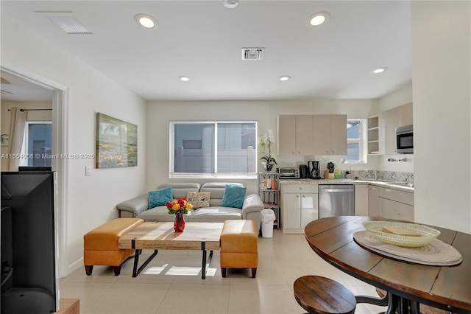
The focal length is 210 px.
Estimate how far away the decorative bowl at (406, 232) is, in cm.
98.5
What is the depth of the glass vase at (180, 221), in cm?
253.5
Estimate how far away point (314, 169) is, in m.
4.184
